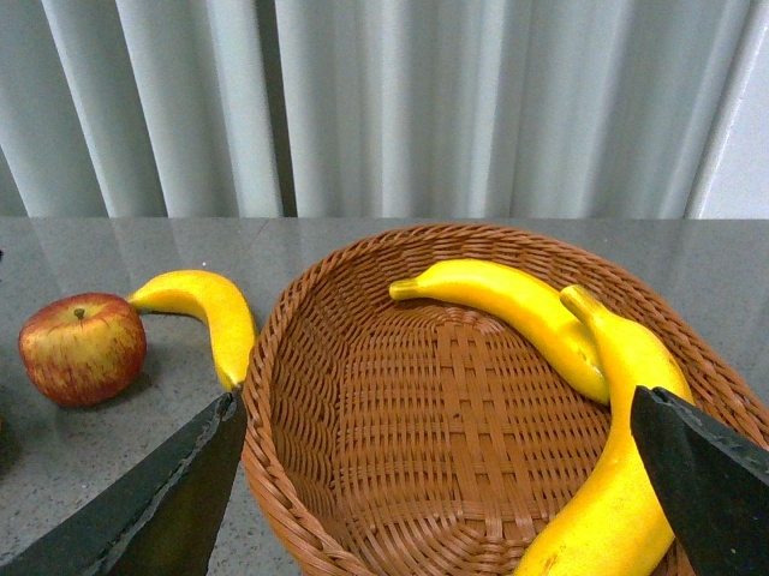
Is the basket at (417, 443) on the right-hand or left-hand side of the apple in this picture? right
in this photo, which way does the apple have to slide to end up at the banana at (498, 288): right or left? right
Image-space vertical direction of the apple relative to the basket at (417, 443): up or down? up
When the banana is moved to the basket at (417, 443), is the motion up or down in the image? down
